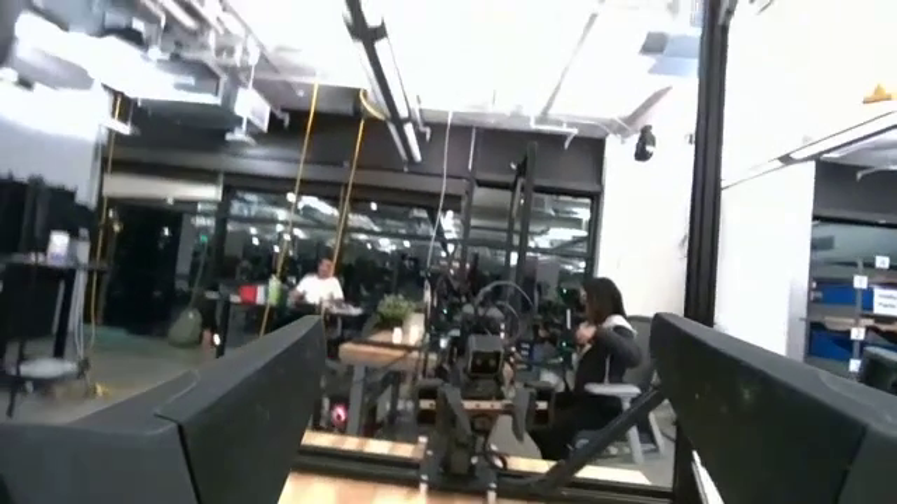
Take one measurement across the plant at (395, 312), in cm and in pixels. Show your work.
Real size ≈ 25.8 cm
Edges: (377, 312), (412, 312)
Apparent size = 412 − 377 = 35 px
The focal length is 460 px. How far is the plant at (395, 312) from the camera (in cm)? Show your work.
Distance = focal length × real size ÷ apparent size = 460 × 25.8 ÷ 35 = 339.1 cm
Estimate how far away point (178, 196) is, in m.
4.83
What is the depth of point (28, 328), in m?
3.29
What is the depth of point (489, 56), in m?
4.00
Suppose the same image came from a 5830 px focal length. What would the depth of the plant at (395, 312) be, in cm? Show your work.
Distance = focal length × real size ÷ apparent size = 5830 × 25.8 ÷ 35 = 4297.5 cm
